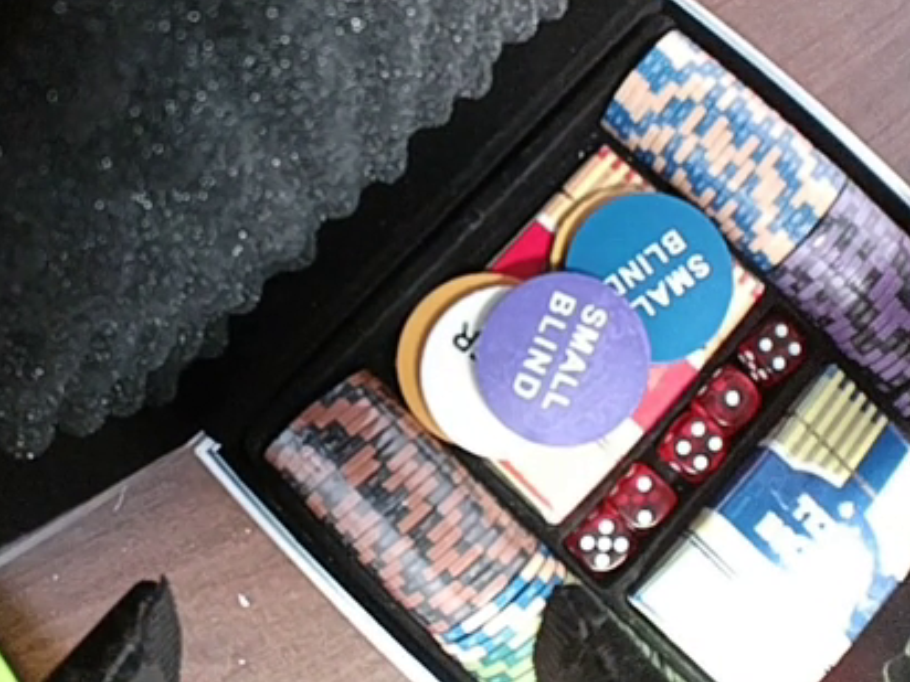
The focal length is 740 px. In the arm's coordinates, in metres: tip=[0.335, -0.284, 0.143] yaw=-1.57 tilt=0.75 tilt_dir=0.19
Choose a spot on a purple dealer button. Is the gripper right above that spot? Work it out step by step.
Purple dealer button: at (562, 356)
Where the gripper would land: (415, 550)
Gap right in the picture ~ 0.039 m
Gap up in the picture ~ 0.049 m
Picture right, in the arm's axes = (cos(yaw), sin(yaw)) = (cos(-1.57), sin(-1.57)) = (0.001, -1.000)
Picture up, in the arm's axes = (-sin(yaw), cos(yaw)) = (1.000, 0.001)
Move = gap right * picture right + gap up * picture up = 0.039 * (0.001, -1.000) + 0.049 * (1.000, 0.001) = (0.049, -0.039) m
Goal = tip + move = (0.335, -0.284) + (0.049, -0.039) = (0.384, -0.323) m
Length of the move = sqrt(0.049**2 + (-0.039)**2) = 0.063 m
Lined up (within 0.02 m)? 0.063 >= 0.02, so no
